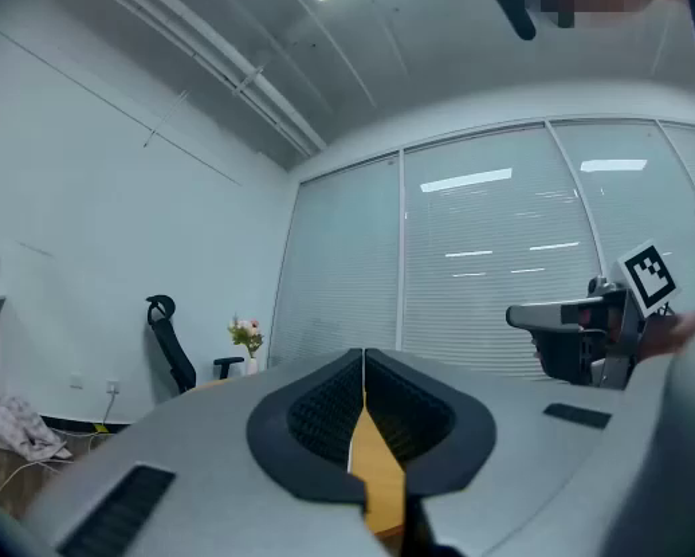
farther of the spot at pixel x=514, y=337 and the spot at pixel x=224, y=90: The spot at pixel x=224, y=90
viewer distance to the spot at pixel x=419, y=183: 127 cm
nearer to lens (the spot at pixel x=372, y=265 / the spot at pixel x=247, y=344): The spot at pixel x=247, y=344
the spot at pixel x=188, y=326 camera depth: 135 cm
measured depth of the spot at pixel x=365, y=128: 169 cm
distance between the spot at pixel x=419, y=183 and the spot at pixel x=247, y=344: 143 cm
